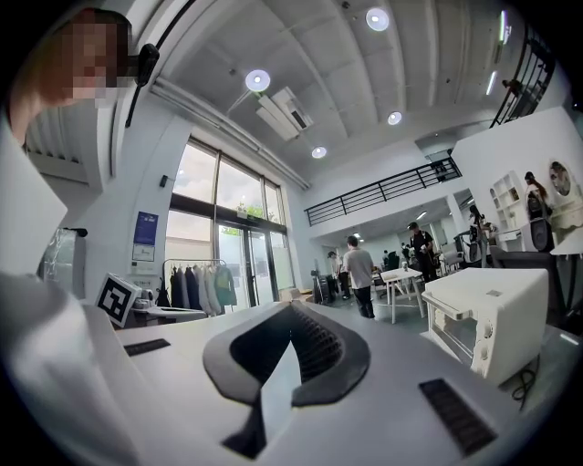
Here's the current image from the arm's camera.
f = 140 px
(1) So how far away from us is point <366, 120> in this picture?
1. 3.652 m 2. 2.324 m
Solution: 1
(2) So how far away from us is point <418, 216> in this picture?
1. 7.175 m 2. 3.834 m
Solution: 2
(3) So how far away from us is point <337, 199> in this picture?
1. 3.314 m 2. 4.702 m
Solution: 2
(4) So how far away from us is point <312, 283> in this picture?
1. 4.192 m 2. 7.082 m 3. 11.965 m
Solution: 1
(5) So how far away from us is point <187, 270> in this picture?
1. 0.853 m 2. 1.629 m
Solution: 2
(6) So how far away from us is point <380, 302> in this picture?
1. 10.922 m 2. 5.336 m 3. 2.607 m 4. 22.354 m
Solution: 3
